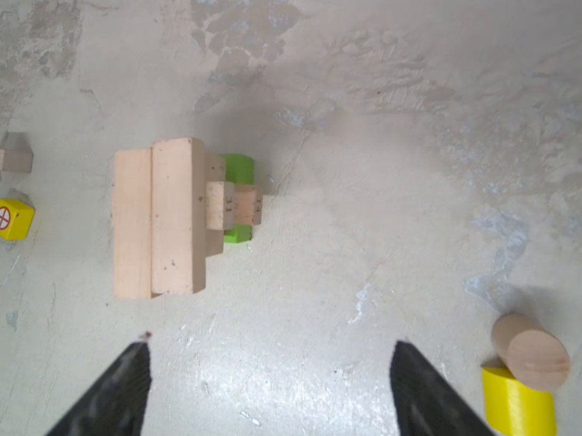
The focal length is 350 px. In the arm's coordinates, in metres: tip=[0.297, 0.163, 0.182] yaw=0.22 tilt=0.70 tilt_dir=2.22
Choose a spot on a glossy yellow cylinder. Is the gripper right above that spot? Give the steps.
Glossy yellow cylinder: at (518, 407)
Going straight down, the gripper lands at: (344, 281)
Gap right in the picture ≈ 0.096 m
Gap up in the picture ≈ -0.060 m
Picture right, in the arm's axes = (cos(yaw), sin(yaw)) = (cos(0.22), sin(0.22)) = (0.976, 0.218)
Picture up, in the arm's axes = (-sin(yaw), cos(yaw)) = (-0.218, 0.976)
Move = gap right × picture right + gap up × picture up = 0.096 × (0.976, 0.218) + (-0.060) × (-0.218, 0.976) = (0.107, -0.038) m
New position = tip + move = (0.297, 0.163) + (0.107, -0.038) = (0.404, 0.125) m
Distance to move = √(0.107² + (-0.038)²) = 0.114 m
Lined up (within 0.02 m)? 0.114 ≥ 0.02, so no
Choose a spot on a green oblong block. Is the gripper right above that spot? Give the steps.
Green oblong block: at (238, 170)
Going straight down, the gripper lands at: (344, 281)
Gap right in the picture ≈ -0.070 m
Gap up in the picture ≈ 0.074 m
Picture right, in the arm's axes = (cos(yaw), sin(yaw)) = (cos(0.22), sin(0.22)) = (0.976, 0.218)
Picture up, in the arm's axes = (-sin(yaw), cos(yaw)) = (-0.218, 0.976)
Move = gap right × picture right + gap up × picture up = -0.070 × (0.976, 0.218) + 0.074 × (-0.218, 0.976) = (-0.084, 0.057) m
New position = tip + move = (0.297, 0.163) + (-0.084, 0.057) = (0.213, 0.220) m
Distance to move = √((-0.084)² + 0.057²) = 0.102 m
Lined up (within 0.02 m)? 0.102 ≥ 0.02, so no
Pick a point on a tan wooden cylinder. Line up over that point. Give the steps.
Tan wooden cylinder: at (532, 351)
Going straight down, the gripper lands at: (344, 281)
Gap right in the picture ≈ 0.102 m
Gap up in the picture ≈ -0.027 m
Picture right, in the arm's axes = (cos(yaw), sin(yaw)) = (cos(0.22), sin(0.22)) = (0.976, 0.218)
Picture up, in the arm's axes = (-sin(yaw), cos(yaw)) = (-0.218, 0.976)
Move = gap right × picture right + gap up × picture up = 0.102 × (0.976, 0.218) + (-0.027) × (-0.218, 0.976) = (0.105, -0.004) m
New position = tip + move = (0.297, 0.163) + (0.105, -0.004) = (0.402, 0.159) m
Distance to move = √(0.105² + (-0.004)²) = 0.105 m
Lined up already (within 0.02 m)? 0.105 ≥ 0.02, so no
